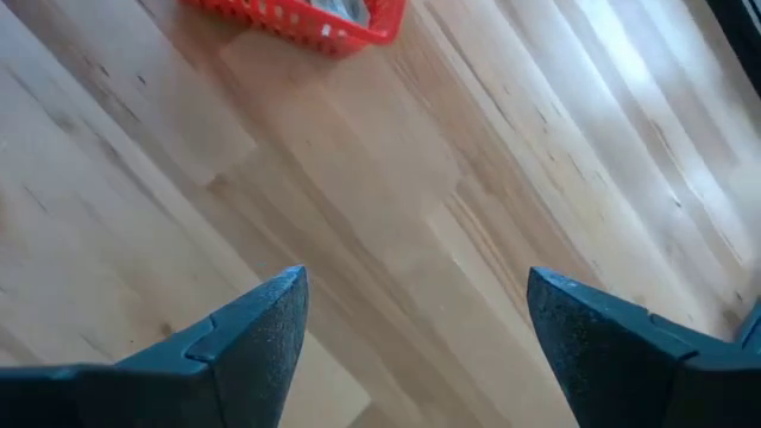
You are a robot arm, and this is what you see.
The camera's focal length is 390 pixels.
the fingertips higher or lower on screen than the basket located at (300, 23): lower
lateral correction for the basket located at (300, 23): left
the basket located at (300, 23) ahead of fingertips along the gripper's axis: 0.095 m
